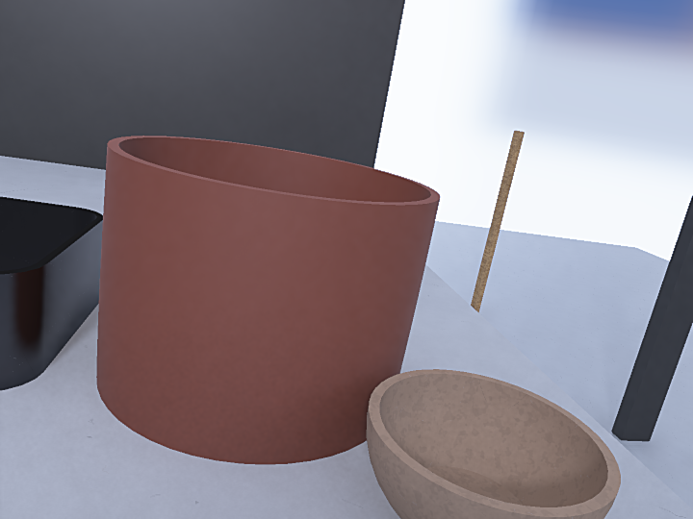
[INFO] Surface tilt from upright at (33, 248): 0 degrees
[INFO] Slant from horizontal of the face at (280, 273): 90 degrees
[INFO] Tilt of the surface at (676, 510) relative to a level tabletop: 0 degrees
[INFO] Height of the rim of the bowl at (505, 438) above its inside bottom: 4 cm
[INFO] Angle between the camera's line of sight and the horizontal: 15 degrees
